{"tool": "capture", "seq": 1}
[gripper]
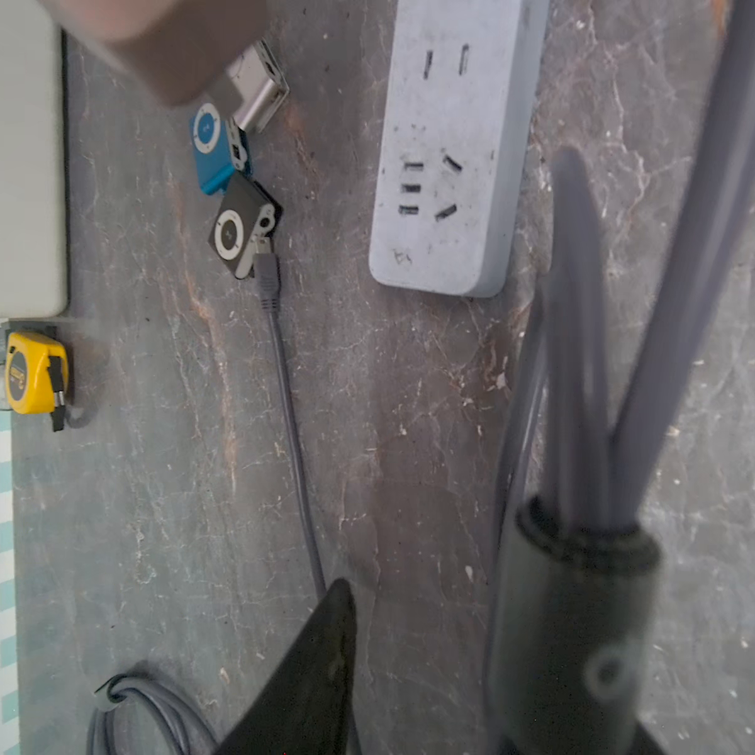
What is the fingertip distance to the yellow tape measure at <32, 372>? Estimated at 36.6 cm.
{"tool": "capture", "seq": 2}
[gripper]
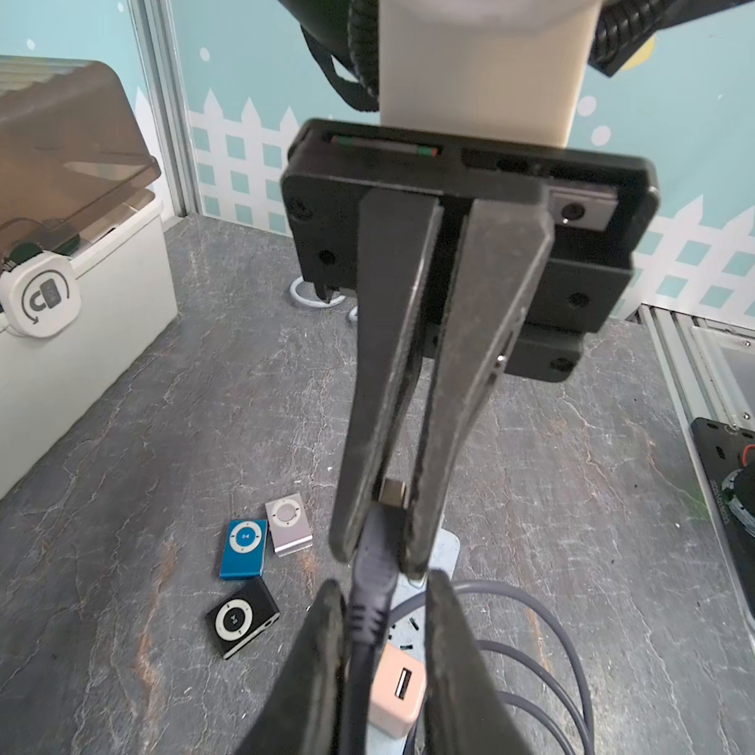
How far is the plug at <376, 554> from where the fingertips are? 1.4 cm away.
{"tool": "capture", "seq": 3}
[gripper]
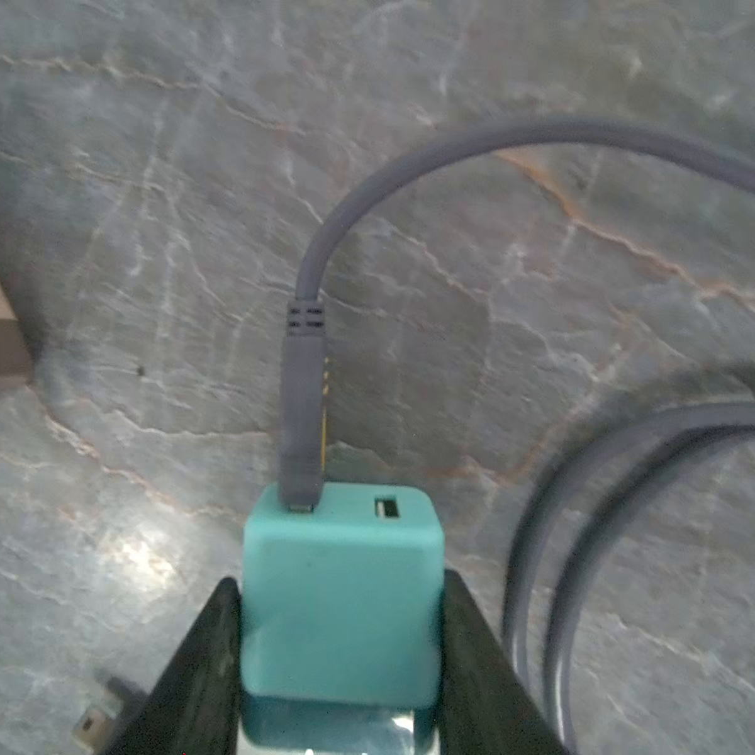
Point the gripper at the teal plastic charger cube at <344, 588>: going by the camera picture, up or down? Head up to aim at the teal plastic charger cube at <344, 588>.
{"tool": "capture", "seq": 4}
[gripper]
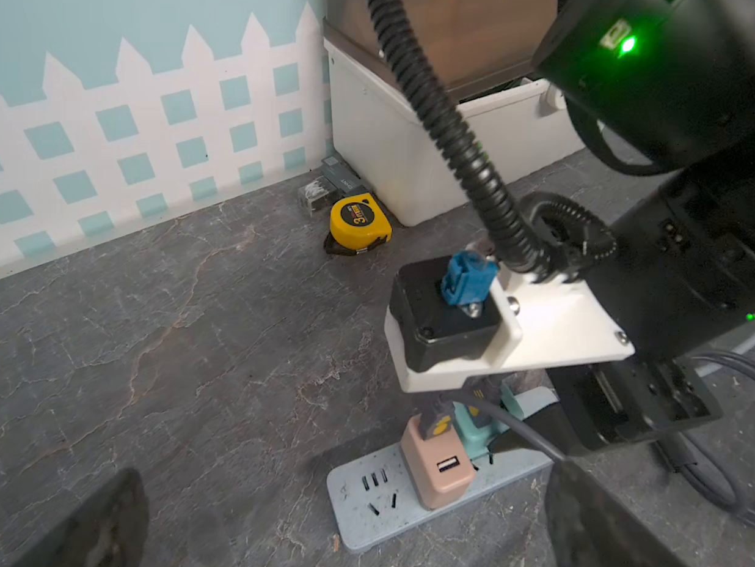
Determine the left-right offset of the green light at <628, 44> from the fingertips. Around 7.6 cm right.
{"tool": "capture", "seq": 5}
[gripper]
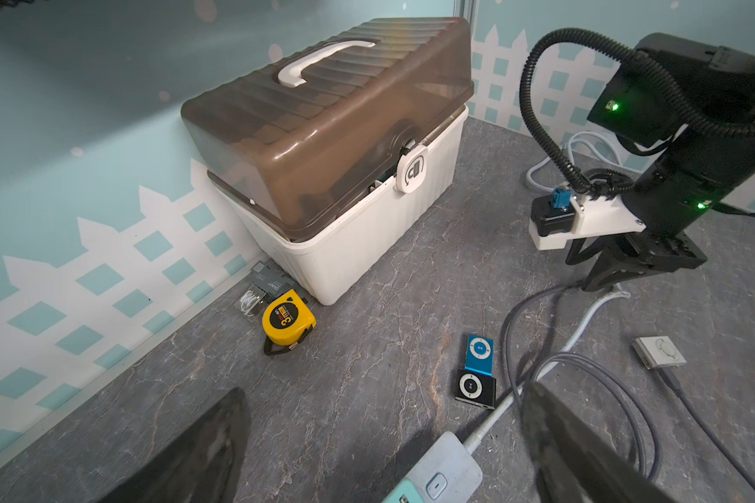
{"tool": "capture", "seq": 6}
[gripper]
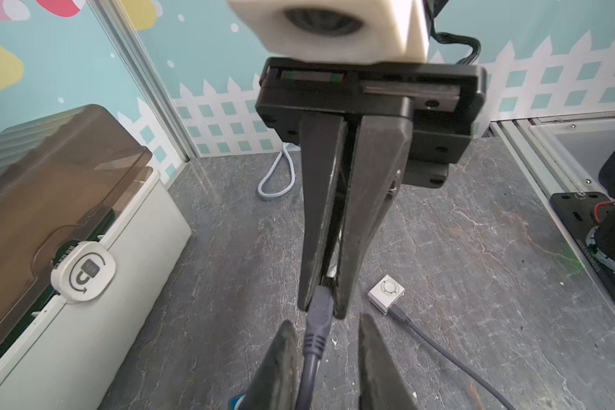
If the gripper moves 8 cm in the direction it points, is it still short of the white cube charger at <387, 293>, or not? Yep
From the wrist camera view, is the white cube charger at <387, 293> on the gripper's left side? Nope
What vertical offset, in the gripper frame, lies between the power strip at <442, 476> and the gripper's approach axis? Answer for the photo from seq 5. Moving 19.2 cm down aligns it.
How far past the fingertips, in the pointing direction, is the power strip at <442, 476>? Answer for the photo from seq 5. Something like 7.2 cm.
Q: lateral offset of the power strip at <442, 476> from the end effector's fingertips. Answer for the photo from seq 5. Best guess: 5.2 cm right.
